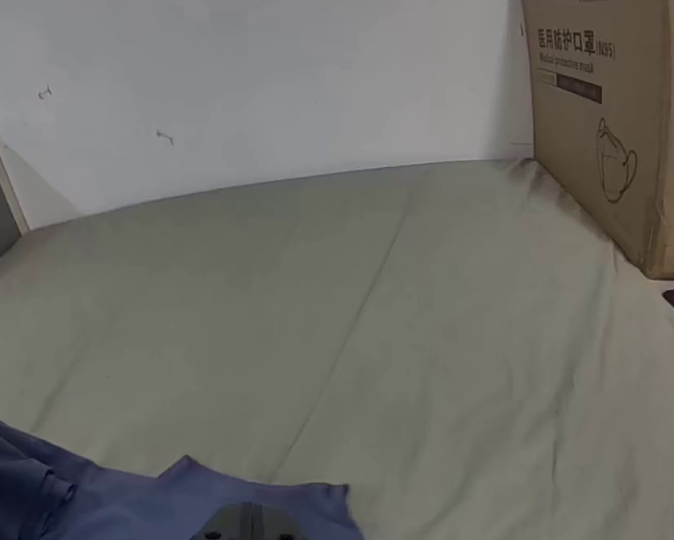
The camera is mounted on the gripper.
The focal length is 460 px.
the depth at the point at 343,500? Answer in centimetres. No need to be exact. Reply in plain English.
The camera is 32 cm from the point at 343,500.
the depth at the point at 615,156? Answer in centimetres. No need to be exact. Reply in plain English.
The camera is 63 cm from the point at 615,156.
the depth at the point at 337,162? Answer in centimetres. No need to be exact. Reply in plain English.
The camera is 115 cm from the point at 337,162.
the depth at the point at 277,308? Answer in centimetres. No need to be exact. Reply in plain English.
The camera is 59 cm from the point at 277,308.
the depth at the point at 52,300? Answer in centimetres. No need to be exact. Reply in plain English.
The camera is 72 cm from the point at 52,300.
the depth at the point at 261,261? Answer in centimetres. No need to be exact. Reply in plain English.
The camera is 72 cm from the point at 261,261.
